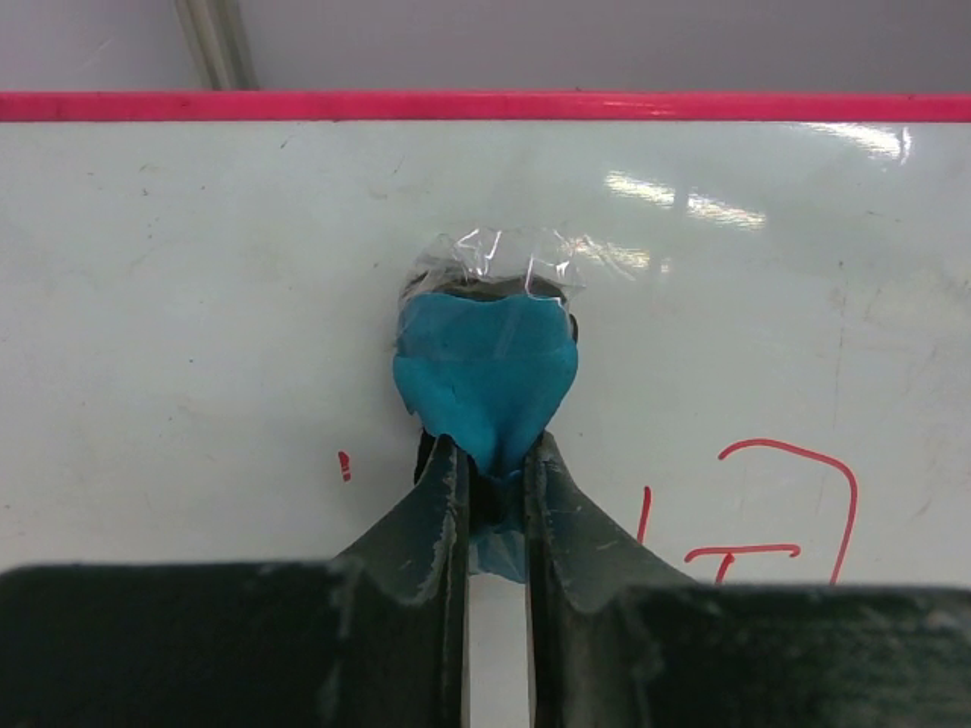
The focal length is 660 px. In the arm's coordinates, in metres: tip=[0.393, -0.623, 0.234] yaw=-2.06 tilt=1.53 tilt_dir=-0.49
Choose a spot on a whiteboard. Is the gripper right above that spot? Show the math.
Whiteboard: pixel (854, 299)
Where the gripper would land: (502, 449)
Error right in the picture ~ 0.085 m
Error up in the picture ~ 0.033 m
Picture right, in the arm's axes = (cos(yaw), sin(yaw)) = (cos(-2.06), sin(-2.06)) = (-0.470, -0.883)
Picture up, in the arm's axes = (-sin(yaw), cos(yaw)) = (0.883, -0.470)
Move = error right * picture right + error up * picture up = 0.085 * (-0.470, -0.883) + 0.033 * (0.883, -0.470) = (-0.011, -0.091) m
New position = tip + move = (0.393, -0.623) + (-0.011, -0.091) = (0.382, -0.714) m
Length of the move = sqrt((-0.011)**2 + (-0.091)**2) = 0.092 m
Lined up (within 0.02 m)? 0.092 >= 0.02, so no
